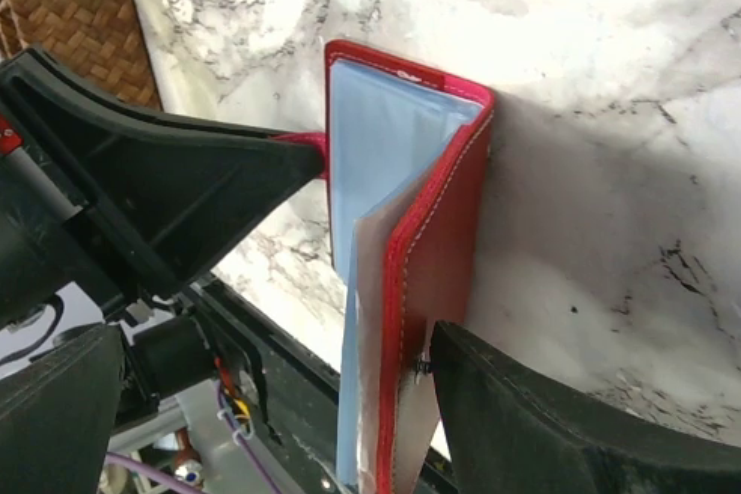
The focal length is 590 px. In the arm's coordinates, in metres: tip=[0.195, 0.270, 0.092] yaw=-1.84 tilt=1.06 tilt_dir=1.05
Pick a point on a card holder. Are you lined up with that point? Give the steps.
Card holder: pixel (407, 131)
Going straight down, the gripper lands at: (474, 251)
Offset right in the picture ~ -0.035 m
Offset up in the picture ~ 0.025 m
Picture right, in the arm's axes = (cos(yaw), sin(yaw)) = (cos(-1.84), sin(-1.84)) = (-0.266, -0.964)
Picture up, in the arm's axes = (-sin(yaw), cos(yaw)) = (0.964, -0.266)
Move = offset right * picture right + offset up * picture up = -0.035 * (-0.266, -0.964) + 0.025 * (0.964, -0.266) = (0.033, 0.027) m
Goal = tip + move = (0.195, 0.270) + (0.033, 0.027) = (0.228, 0.297) m
Length of the move = sqrt(0.033**2 + 0.027**2) = 0.043 m
Lined up (within 0.02 m)? 0.043 >= 0.02, so no
